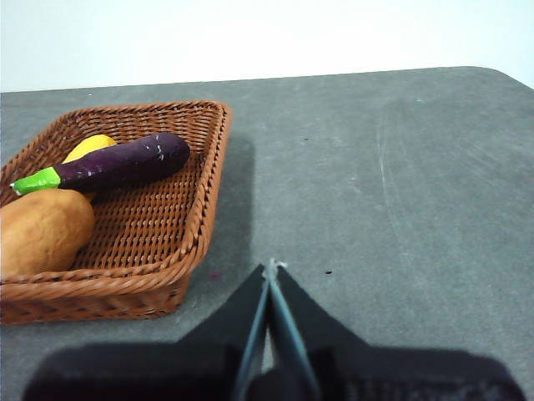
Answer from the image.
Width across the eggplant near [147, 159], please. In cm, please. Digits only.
3.5
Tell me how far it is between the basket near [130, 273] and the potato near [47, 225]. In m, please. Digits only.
0.091
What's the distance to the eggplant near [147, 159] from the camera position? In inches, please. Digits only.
14.1
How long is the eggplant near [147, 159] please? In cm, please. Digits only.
16.2
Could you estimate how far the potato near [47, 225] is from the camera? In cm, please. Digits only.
26.0
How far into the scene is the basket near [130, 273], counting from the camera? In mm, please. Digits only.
215
